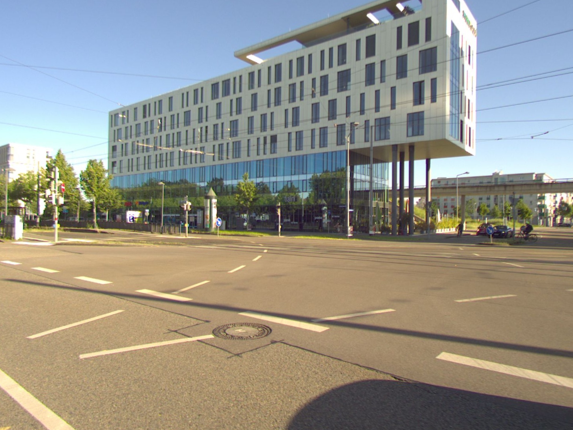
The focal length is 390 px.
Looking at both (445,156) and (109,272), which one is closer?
(109,272)

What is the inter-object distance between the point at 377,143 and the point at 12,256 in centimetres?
4139

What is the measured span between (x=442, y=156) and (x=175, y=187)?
46.2 metres

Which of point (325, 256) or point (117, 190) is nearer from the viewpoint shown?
point (325, 256)

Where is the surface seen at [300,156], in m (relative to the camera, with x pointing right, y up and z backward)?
(2.00, 8.16, -55.81)

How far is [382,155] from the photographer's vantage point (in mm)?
55202

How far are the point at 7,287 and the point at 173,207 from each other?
220 ft

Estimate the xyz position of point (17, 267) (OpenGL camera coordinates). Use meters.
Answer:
(-8.31, -1.56, -11.93)

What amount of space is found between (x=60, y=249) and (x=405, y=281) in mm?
16439

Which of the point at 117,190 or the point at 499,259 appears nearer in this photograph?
the point at 499,259

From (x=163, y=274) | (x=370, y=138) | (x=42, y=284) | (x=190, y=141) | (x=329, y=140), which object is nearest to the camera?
(x=42, y=284)

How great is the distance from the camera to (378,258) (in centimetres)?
1442

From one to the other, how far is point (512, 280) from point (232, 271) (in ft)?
23.3

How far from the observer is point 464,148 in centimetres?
5036

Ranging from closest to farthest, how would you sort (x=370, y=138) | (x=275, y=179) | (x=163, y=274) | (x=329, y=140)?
(x=163, y=274), (x=370, y=138), (x=329, y=140), (x=275, y=179)

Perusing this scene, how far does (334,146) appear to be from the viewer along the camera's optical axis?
52.6m

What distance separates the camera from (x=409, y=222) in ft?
157

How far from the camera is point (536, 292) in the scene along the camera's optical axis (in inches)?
316

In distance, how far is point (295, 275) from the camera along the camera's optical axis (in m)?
10.2

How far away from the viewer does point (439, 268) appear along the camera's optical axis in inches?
462

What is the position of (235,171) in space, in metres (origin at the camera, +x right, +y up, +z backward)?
(-8.34, 7.00, -63.82)

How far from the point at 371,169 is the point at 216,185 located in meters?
31.5

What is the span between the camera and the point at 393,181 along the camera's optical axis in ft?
157
